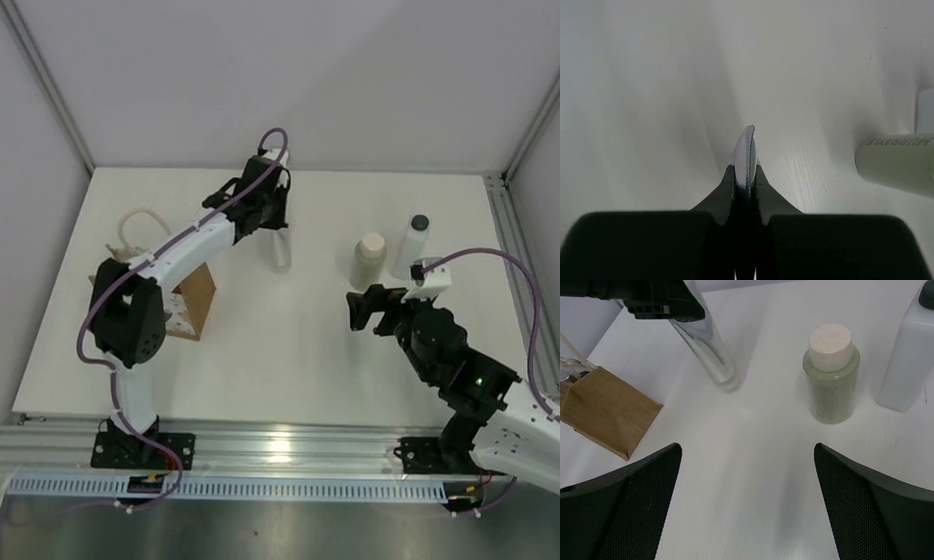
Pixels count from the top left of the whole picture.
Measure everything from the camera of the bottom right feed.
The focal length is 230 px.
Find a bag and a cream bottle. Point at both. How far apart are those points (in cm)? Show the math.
Bag: pixel (609, 413), depth ≈ 42.8 cm
Cream bottle: pixel (830, 376), depth ≈ 27.0 cm
Offset in the image plane ≈ 36.2 cm
Depth offset = 42.8 − 27.0 = 15.8 cm
Total distance = √(offset in the image plane² + depth offset²) = √(36.2² + 15.8²) = 39.5 cm
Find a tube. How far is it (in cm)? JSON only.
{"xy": [710, 352], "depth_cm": 37.9}
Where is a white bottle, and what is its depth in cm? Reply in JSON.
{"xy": [908, 356], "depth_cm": 24.9}
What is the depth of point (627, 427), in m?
0.46
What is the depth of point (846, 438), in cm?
34.6
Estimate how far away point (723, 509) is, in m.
0.36
